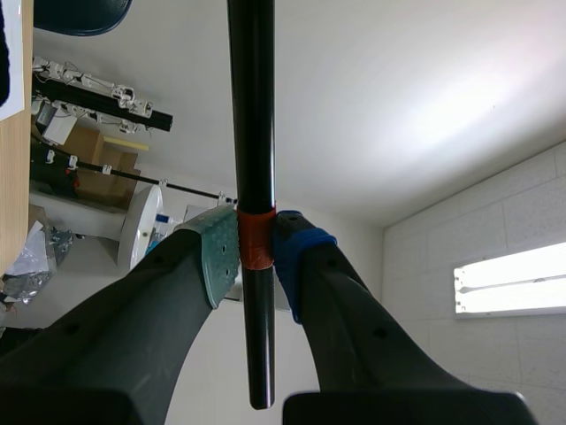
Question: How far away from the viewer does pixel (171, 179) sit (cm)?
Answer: Looks like 263.6cm.

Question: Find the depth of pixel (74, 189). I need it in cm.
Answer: I'd say 217.7cm.

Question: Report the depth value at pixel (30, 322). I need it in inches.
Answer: 84.3in or so.

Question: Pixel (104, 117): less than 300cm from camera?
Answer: Yep

